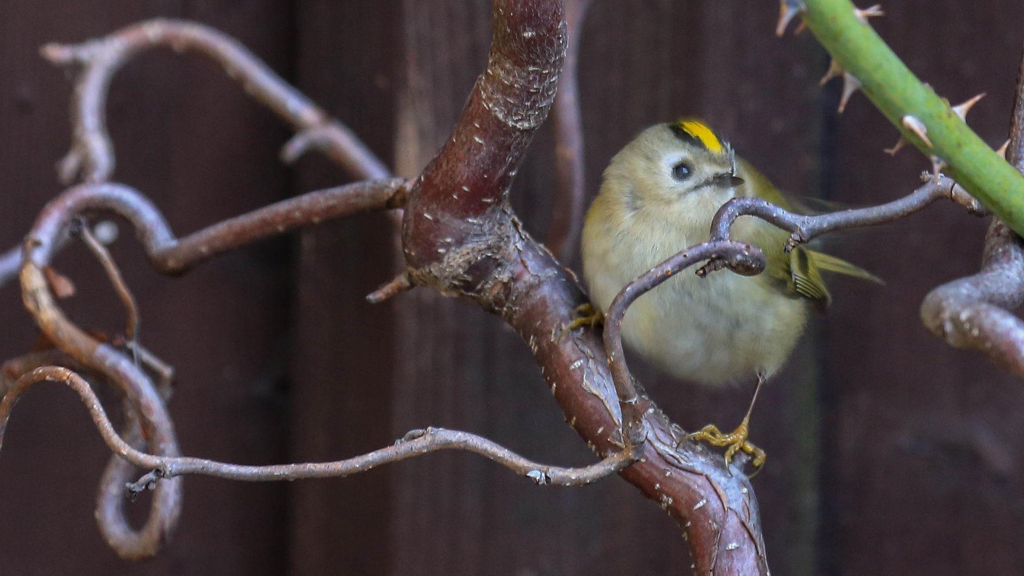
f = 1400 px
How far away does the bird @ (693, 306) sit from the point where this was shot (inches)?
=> Somewhere near 10 inches.
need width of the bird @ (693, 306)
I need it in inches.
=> Approximately 2 inches.
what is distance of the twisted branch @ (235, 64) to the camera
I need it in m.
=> 0.28 meters from the camera.
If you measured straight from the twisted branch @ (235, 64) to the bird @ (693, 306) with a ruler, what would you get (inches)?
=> Best guess: 4 inches.
